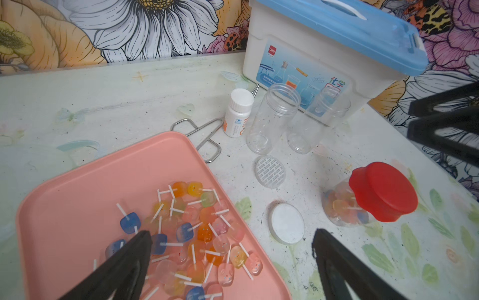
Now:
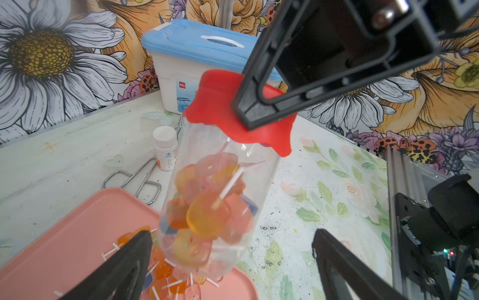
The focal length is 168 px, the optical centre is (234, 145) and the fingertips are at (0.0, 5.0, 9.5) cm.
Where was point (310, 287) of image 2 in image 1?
out of view
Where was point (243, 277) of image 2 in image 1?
[280, 285]
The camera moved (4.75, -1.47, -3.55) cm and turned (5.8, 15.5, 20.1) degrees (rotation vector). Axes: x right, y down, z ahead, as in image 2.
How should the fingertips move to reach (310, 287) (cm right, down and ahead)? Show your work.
In image 1: out of view, so can't triangulate
Estimated depth ≈ 26.0 cm
Right of the camera ≈ 11.8 cm
Down from the camera ≈ 20.7 cm
From the fingertips = (right, down, depth) - fingertips = (11.8, 20.7, 26.0) - (0.0, 5.0, 9.5) = (11.8, 15.7, 16.5) cm
Is that point where the fingertips would close? no
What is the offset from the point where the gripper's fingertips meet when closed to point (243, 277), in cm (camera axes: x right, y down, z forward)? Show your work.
In image 1: (280, 285)
Lens distortion: small
With the camera's turn undone = (280, 285) rotated by (-5.8, -15.5, -20.1) degrees = (284, 286)
Parallax in x = 284 - 243 = 41 px
Pixels from centre = 284 - 234 = 50 px
Depth = (focal length · move right - pixels from centre · move ahead) / parallax = (168 · 4.75 - 50 · (-3.55)) / 41 = (798 - (-177.5)) / 41 = 975.5 / 41 = 23.8 cm
Right of the camera ≈ 1.2 cm
Down from the camera ≈ 17.5 cm
From the fingertips = (right, down, depth) - fingertips = (1.2, 17.5, 23.8) - (0.0, 5.0, 9.5) = (1.2, 12.5, 14.3) cm
Is that point where the fingertips would close? no
